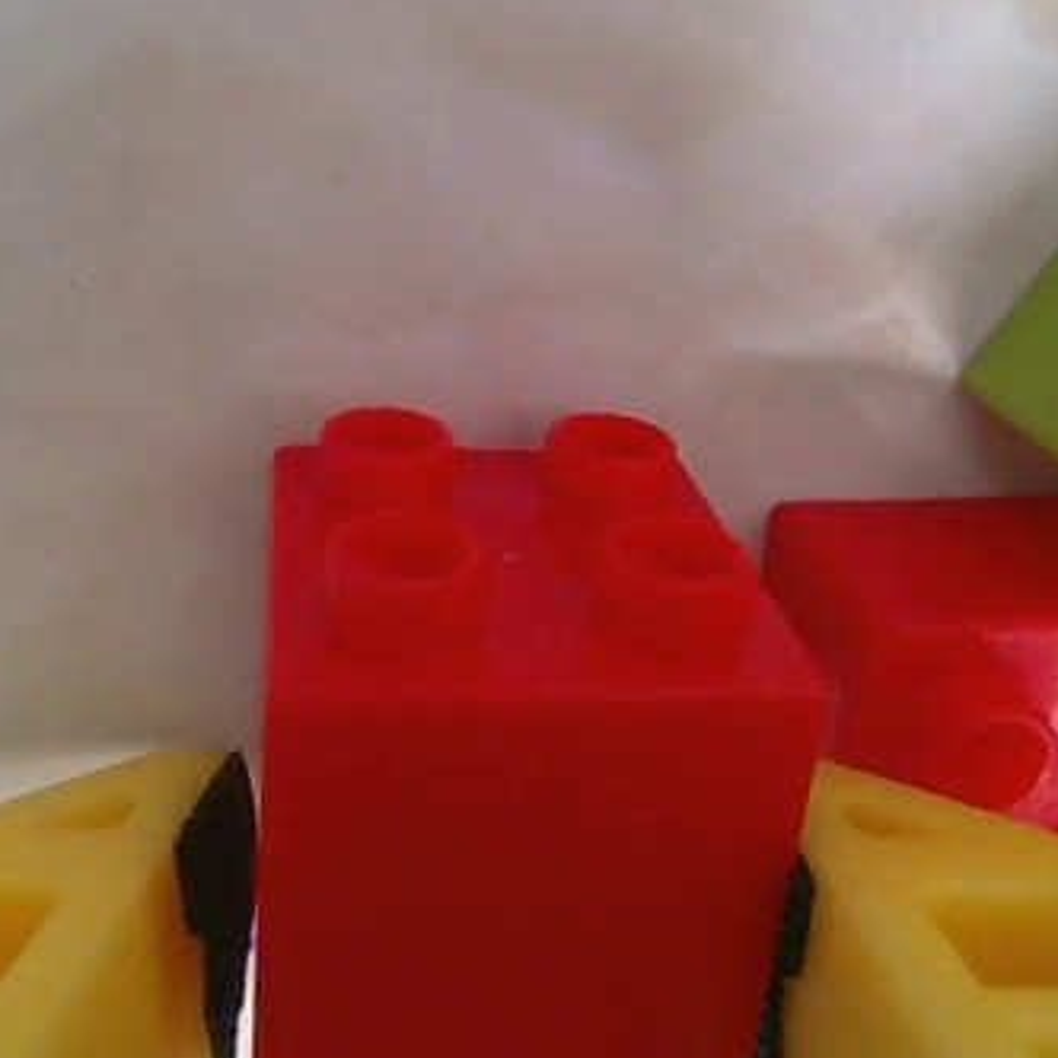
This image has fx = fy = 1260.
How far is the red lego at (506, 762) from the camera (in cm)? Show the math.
Physical size ≈ 3.0 cm
Endpoints: (266, 755), (811, 773)
Size in the image = √((811 - 266)² + (773 - 755)²) = 545 px
Distance = focal length × physical size / size in the image = 1260 × 3.0 / 545 = 6.9 cm
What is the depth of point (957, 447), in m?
0.100
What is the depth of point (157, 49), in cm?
8.1
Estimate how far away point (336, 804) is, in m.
0.067
